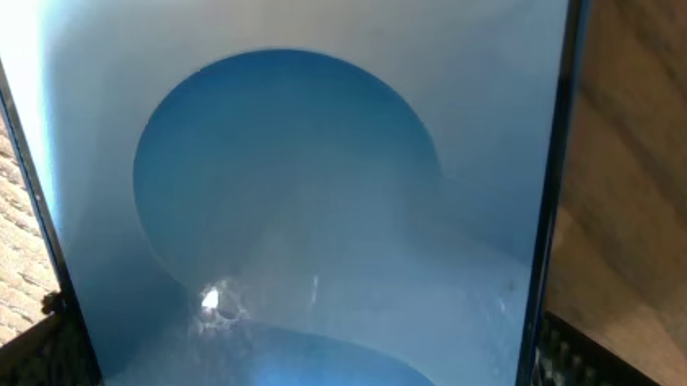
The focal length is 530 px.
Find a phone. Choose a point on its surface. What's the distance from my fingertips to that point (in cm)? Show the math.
Where the fingertips would meet: at (303, 344), depth ≈ 9.5 cm
Phone: at (280, 33), depth ≈ 6.8 cm
Forward = object depth - fingertip depth = 6.8 - 9.5 = -2.7 cm
Right of the fingertips ≈ -0.3 cm
Down from the fingertips ≈ -5.0 cm
Straight-line distance = sqrt(forward^2 + right^2 + down^2) = sqrt((-2.7)^2 + (-0.3)^2 + (-5.0)^2) = 5.7 cm
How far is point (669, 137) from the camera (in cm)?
8.0
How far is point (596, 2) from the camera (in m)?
0.07
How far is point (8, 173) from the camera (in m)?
0.09
